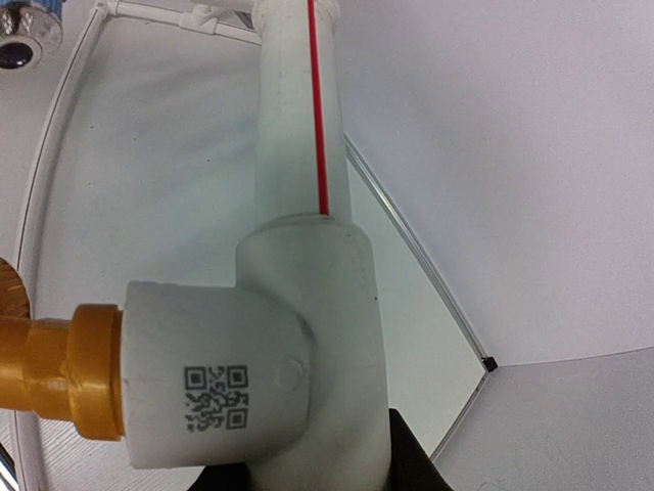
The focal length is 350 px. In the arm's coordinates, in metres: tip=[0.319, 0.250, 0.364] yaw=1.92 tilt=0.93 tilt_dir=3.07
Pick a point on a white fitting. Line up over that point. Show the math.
White fitting: pixel (310, 263)
Going straight down, the gripper lands at: (327, 422)
Error right in the picture ≈ -0.022 m
Error up in the picture ≈ 0.037 m
Picture right, in the arm's axes = (cos(yaw), sin(yaw)) = (cos(1.92), sin(1.92)) = (-0.342, 0.940)
Picture up, in the arm's axes = (-sin(yaw), cos(yaw)) = (-0.940, -0.342)
Move = error right * picture right + error up * picture up = -0.022 * (-0.342, 0.940) + 0.037 * (-0.940, -0.342) = (-0.027, -0.033) m
Goal = tip + move = (0.319, 0.250) + (-0.027, -0.033) = (0.292, 0.217) m
Distance to move = sqrt((-0.027)^2 + (-0.033)^2) = 0.043 m
Already lined up (within 0.02 m)? 0.043 >= 0.02, so no
